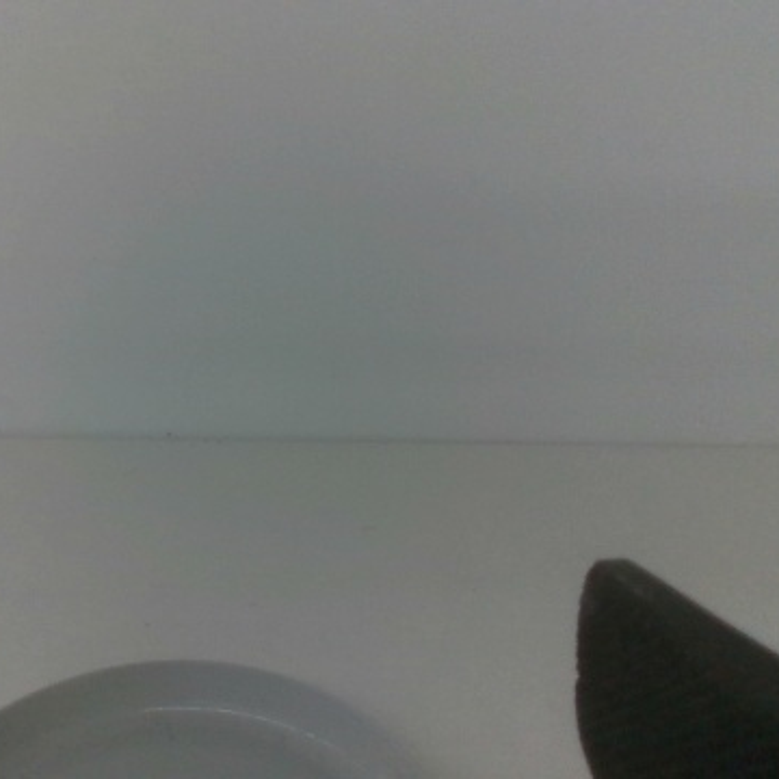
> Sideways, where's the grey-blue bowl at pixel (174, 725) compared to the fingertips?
Left: 0.03 m
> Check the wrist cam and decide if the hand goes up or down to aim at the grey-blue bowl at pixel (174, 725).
Down
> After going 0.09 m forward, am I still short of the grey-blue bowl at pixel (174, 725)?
Yes
